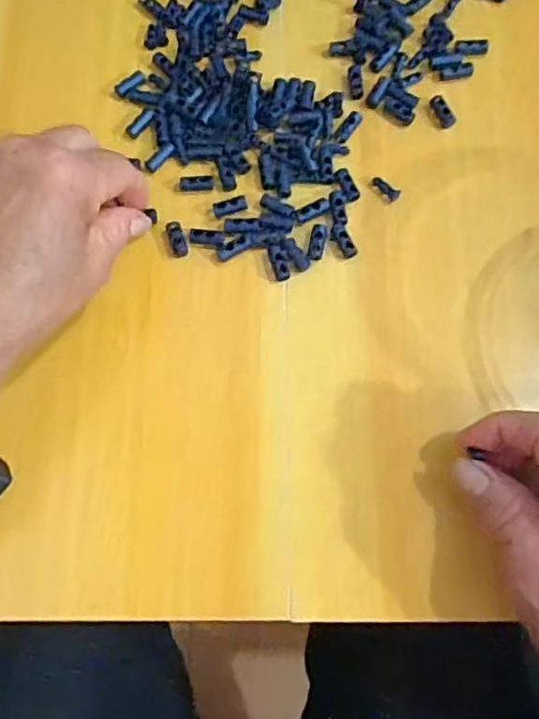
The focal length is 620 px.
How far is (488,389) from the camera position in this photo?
0.30 meters

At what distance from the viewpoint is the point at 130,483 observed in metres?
0.30

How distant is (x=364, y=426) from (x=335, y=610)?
8.3 cm

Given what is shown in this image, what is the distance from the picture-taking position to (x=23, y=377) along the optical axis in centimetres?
30.7

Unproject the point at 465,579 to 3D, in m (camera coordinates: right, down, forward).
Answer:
(0.087, 0.097, 0.280)

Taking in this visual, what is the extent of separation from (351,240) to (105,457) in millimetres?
164

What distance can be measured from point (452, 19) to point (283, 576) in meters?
0.32

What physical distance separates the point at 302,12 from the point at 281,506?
0.29 metres

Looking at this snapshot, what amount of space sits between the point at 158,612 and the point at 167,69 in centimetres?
29.0

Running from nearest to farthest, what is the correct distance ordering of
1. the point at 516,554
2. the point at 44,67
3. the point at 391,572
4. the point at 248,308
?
the point at 516,554 < the point at 391,572 < the point at 248,308 < the point at 44,67

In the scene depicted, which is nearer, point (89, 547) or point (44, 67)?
point (89, 547)

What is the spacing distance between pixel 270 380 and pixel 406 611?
12.0 cm

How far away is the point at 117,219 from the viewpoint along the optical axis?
299 mm

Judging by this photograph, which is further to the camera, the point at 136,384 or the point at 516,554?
the point at 136,384

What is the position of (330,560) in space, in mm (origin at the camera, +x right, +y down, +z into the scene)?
(27, 91, 285)

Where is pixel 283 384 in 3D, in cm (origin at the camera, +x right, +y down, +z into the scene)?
(0.7, 1.2, 30.4)

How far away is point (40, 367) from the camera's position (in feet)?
1.01

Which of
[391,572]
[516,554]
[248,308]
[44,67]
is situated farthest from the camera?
[44,67]

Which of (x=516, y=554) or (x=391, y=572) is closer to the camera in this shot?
(x=516, y=554)

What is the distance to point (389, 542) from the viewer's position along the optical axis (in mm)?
288

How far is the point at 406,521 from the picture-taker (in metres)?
0.29

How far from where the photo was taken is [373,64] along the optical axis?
1.139 feet

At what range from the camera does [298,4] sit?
1.190 feet
